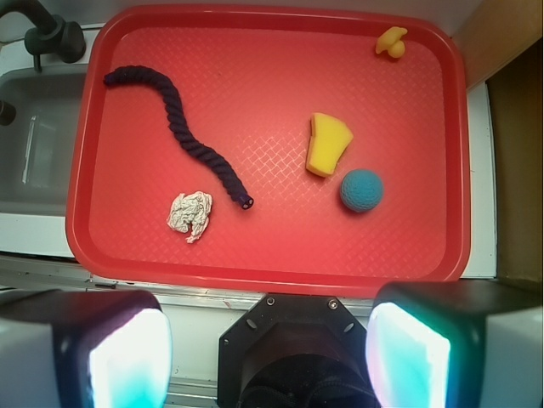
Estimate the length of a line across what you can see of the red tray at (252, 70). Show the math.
Actual size: about 42.8 cm
Opposite edges: (77, 138), (468, 161)
Size in pixels = sqrt((468 - 77)^2 + (161 - 138)^2) = 392 px
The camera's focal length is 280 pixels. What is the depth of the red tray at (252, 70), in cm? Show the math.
Distance = focal length * actual size / size in pixels = 280 * 42.8 / 392 = 30.6 cm
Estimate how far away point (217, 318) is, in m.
0.30
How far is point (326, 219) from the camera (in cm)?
30.3
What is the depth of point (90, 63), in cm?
31.5
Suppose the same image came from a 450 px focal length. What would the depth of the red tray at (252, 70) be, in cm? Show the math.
Distance = focal length * actual size / size in pixels = 450 * 42.8 / 392 = 49.1 cm
